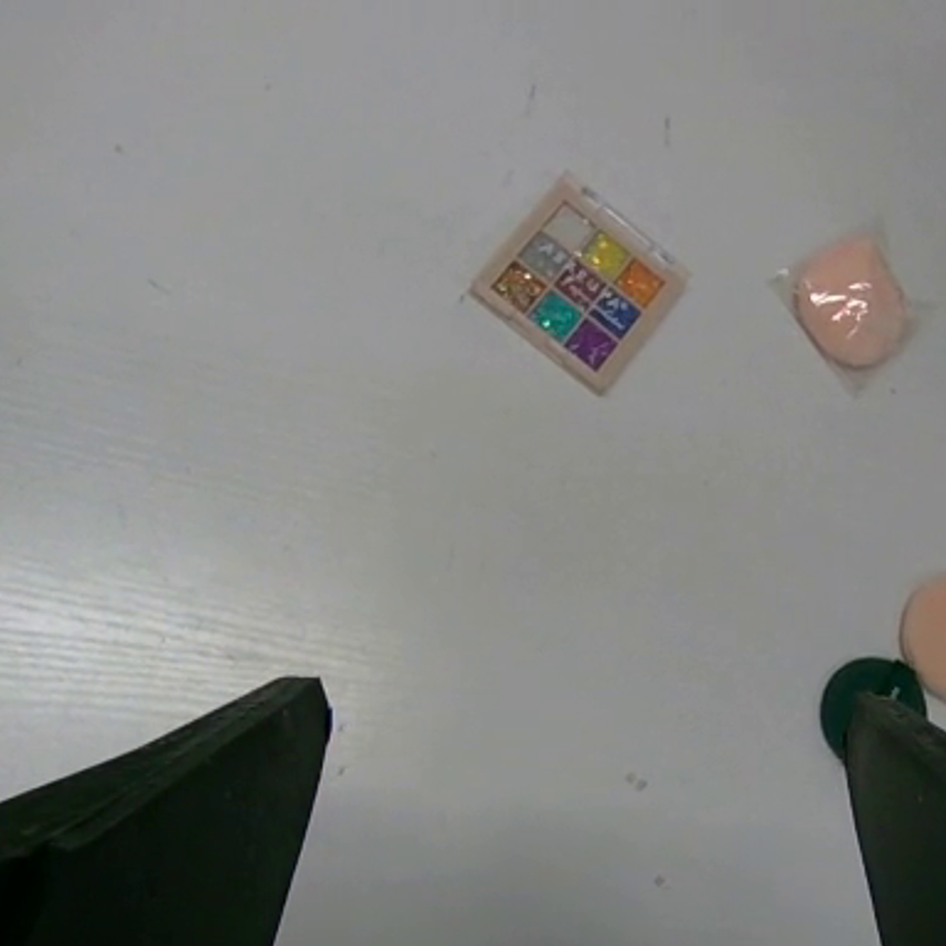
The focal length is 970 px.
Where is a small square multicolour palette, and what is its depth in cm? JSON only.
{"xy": [582, 284], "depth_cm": 41.8}
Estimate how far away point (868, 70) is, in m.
0.485
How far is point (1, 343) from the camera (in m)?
0.345
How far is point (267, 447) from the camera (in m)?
0.368
